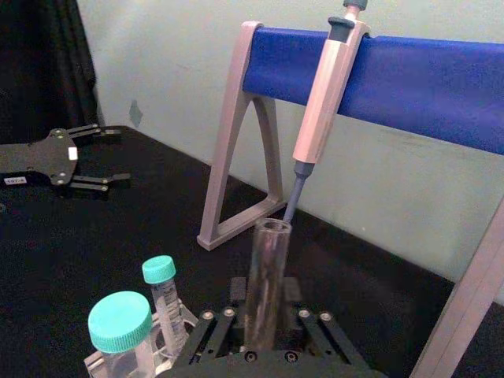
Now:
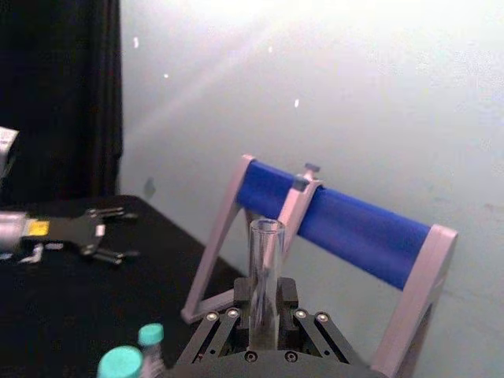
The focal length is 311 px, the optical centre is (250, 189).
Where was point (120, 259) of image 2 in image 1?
[106, 185]
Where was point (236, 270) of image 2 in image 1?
[254, 187]
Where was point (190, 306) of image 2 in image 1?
[207, 232]
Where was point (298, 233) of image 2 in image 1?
[338, 112]
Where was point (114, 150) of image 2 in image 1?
[85, 75]
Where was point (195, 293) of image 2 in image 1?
[209, 218]
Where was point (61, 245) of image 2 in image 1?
[23, 179]
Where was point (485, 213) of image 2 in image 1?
out of view
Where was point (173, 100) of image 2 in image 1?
out of view
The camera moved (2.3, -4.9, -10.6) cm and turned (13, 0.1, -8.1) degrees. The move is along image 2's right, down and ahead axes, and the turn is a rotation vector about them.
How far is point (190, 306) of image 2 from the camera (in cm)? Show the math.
Match in image 1: (207, 232)
Lens distortion: small
Corrected for the turn = (207, 232) rotated by (-13, -0.1, 8.1) degrees = (193, 300)
Disparity in y = 300 - 306 = -6 px, too small to triangulate
Estimated depth ≈ 49.9 cm
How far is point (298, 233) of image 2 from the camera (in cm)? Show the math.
Match in image 1: (338, 112)
Lens distortion: small
Corrected for the turn = (338, 112) rotated by (-13, -0.1, 8.1) degrees = (340, 197)
Disparity in x = 340 - 298 = 42 px
Pixels from centre = 340 - 250 = 90 px
Depth = (focal length * move right - pixels from centre * move ahead) / disparity = (311 * 2.3 - 90 * (-10.6)) / 42 = (715.3 - (-954)) / 42 = 1669.3 / 42 = 39.7 cm
